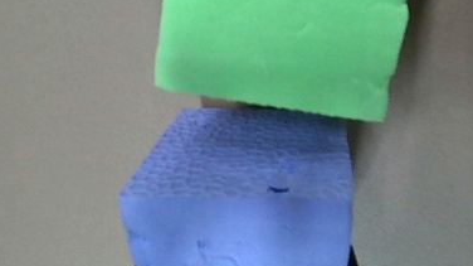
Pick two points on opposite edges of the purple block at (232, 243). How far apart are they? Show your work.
Physical size ≈ 5.5 cm
Opposite edges: (128, 238), (349, 250)
Apparent size = √((349 − 128)² + (250 − 238)²) = 221 px
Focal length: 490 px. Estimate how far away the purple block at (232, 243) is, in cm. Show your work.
Distance from the camera = focal length × physical size / apparent size = 490 × 5.5 / 221 = 12.2 cm
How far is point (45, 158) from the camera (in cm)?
21.0
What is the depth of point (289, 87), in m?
0.124
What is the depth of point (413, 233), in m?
0.203
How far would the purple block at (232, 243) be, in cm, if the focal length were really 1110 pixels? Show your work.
Distance from the camera = focal length × physical size / apparent size = 1110 × 5.5 / 221 = 27.6 cm
